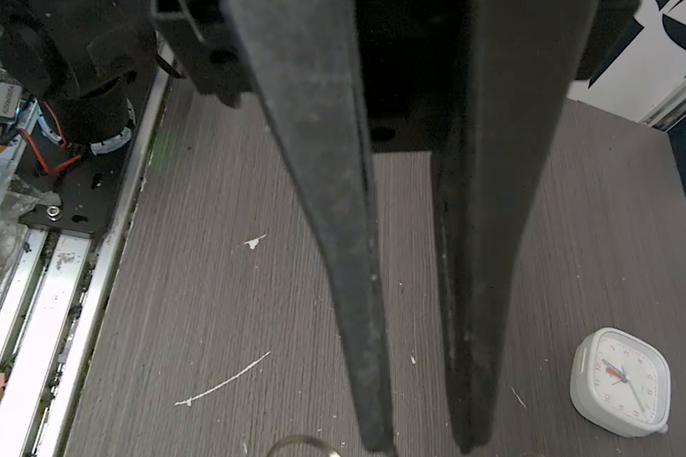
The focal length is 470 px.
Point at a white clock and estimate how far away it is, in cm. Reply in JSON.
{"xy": [622, 375], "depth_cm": 48.1}
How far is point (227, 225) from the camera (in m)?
0.42
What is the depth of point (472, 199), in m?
0.08
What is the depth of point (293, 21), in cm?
7.4
